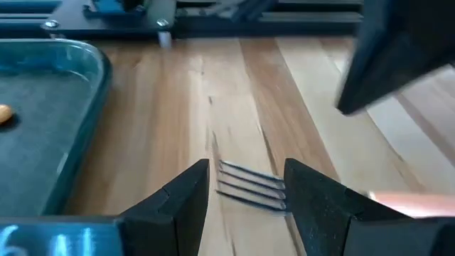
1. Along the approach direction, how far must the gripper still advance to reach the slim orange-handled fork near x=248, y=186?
3.1 centimeters
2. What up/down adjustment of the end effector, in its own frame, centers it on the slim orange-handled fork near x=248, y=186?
Down 2.9 centimeters
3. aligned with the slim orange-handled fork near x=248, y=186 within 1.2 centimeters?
No
